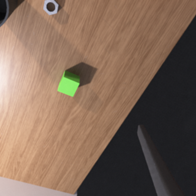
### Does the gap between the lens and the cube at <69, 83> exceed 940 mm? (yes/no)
No.

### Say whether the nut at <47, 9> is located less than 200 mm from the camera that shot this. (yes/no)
No.

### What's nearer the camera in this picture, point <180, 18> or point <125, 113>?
Point <180, 18>.

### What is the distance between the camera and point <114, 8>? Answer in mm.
Approximately 393 mm.

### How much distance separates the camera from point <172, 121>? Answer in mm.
Approximately 1714 mm.

